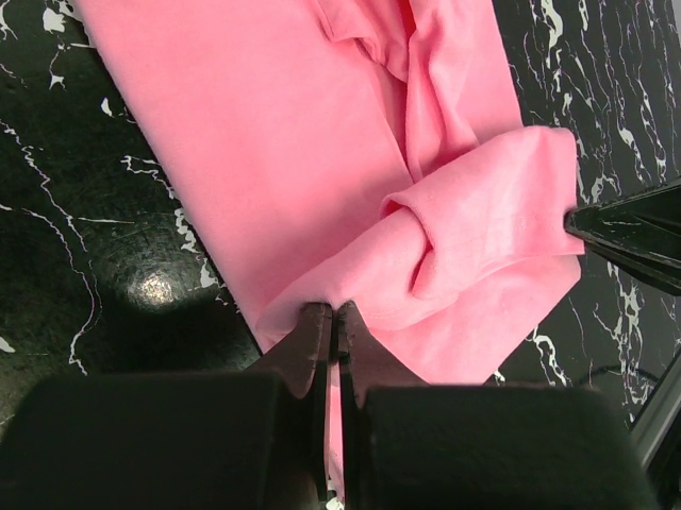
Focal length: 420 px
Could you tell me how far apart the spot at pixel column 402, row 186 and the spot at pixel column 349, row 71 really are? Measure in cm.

6.0 cm

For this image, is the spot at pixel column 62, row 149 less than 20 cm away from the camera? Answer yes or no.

Yes

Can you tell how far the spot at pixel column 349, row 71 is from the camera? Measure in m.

0.187 m

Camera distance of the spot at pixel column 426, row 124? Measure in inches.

8.2 in

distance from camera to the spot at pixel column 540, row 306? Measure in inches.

9.9 in

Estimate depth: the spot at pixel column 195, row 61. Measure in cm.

15.6 cm

